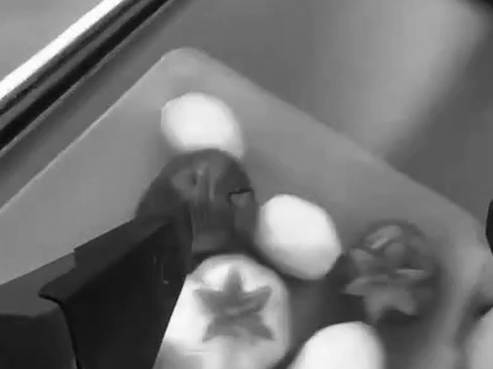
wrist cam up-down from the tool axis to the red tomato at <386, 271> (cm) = down by 10
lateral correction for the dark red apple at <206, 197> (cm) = left by 7
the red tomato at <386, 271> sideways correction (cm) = right by 4
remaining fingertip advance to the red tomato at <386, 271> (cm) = 12
